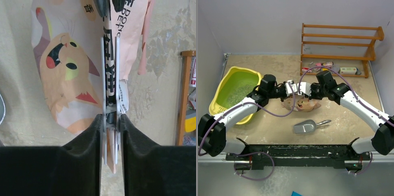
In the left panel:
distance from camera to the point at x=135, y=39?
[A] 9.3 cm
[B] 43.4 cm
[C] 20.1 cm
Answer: C
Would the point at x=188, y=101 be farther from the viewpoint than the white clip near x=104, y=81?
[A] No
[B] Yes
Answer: B
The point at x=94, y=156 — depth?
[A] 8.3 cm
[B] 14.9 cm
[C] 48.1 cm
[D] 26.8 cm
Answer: A
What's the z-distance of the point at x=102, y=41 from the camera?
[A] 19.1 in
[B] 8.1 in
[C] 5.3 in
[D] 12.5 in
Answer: C
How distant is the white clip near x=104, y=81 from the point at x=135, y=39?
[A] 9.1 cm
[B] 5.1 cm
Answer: A
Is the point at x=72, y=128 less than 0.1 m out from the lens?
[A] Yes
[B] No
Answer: B
